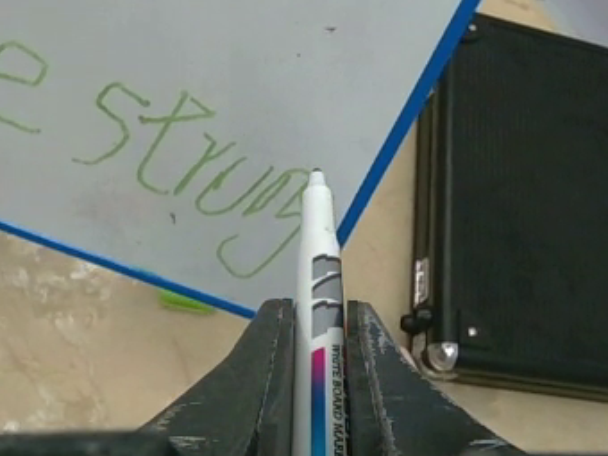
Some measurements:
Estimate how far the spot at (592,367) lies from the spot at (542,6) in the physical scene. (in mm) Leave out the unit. 381
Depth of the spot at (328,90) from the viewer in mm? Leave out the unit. 255
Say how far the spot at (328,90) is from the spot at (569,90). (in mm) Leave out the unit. 377
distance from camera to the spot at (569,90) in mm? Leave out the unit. 564
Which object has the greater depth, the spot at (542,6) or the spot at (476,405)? spot at (542,6)
